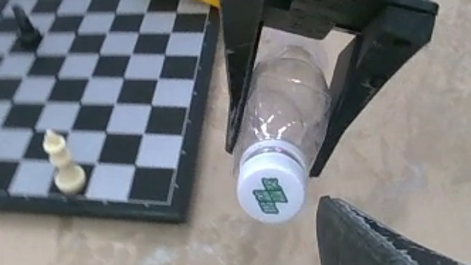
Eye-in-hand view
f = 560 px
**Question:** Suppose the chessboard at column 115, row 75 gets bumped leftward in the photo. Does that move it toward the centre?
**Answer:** no

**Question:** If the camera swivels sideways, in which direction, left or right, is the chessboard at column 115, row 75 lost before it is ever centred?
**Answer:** right

